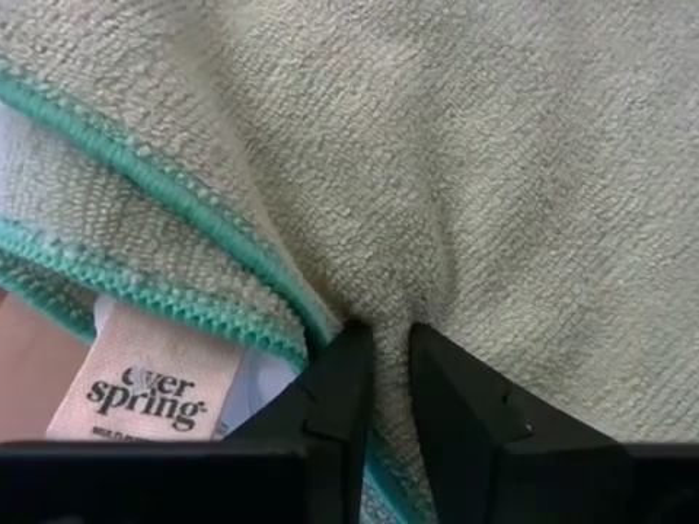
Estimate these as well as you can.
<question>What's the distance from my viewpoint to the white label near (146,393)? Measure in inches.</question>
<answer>3.6 in</answer>
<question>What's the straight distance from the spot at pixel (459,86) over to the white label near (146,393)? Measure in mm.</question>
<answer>92 mm</answer>
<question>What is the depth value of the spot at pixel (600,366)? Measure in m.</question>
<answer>0.101 m</answer>
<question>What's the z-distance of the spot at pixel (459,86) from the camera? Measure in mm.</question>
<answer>106 mm</answer>
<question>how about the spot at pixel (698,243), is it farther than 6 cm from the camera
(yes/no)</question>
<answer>yes</answer>
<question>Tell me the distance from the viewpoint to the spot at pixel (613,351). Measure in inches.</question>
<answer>4.0 in</answer>
